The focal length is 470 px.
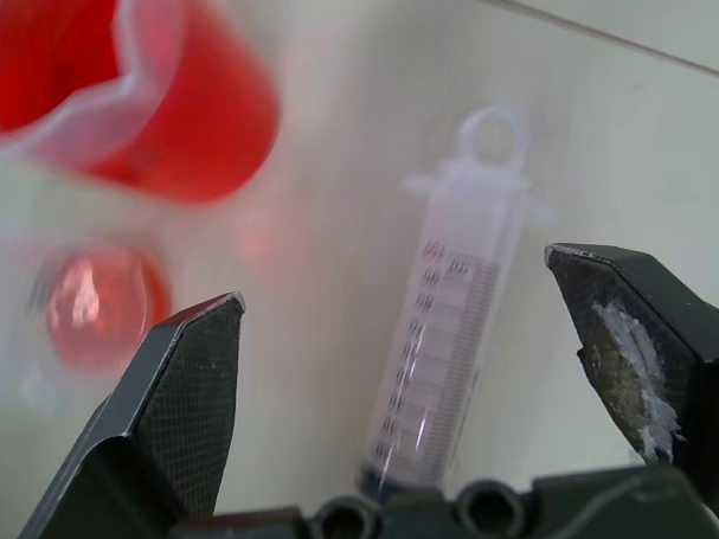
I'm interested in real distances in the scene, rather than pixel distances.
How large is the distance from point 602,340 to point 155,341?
75 millimetres

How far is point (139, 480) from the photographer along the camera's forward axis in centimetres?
6.1

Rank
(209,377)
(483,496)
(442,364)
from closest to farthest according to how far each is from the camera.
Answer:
(483,496), (209,377), (442,364)

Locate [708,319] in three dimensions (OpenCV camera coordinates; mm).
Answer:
(47, 7, 63)

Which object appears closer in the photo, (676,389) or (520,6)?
(676,389)

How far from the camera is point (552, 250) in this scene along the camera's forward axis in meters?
0.10

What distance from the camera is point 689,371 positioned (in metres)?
0.06

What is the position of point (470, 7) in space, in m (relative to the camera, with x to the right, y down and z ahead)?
(0.045, -0.106, 0.189)

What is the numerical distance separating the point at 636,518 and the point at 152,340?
0.234 feet

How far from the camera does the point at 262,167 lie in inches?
7.69

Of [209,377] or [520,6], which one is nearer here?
[209,377]

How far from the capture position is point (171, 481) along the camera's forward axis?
64 mm

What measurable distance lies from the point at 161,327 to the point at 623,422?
0.08 meters

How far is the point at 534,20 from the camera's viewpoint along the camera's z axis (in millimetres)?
186

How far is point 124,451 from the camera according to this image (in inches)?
2.37

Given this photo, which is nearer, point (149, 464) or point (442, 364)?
point (149, 464)

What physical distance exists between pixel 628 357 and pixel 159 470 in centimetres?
7.1

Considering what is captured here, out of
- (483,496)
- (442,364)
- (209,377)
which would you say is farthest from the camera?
(442,364)

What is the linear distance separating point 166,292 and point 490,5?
0.18 meters

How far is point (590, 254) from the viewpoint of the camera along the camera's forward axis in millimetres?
84

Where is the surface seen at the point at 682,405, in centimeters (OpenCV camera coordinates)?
(4.3, 1.8, 6.2)

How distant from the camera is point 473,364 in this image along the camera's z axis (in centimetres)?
15.7

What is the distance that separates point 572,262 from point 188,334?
0.234 ft
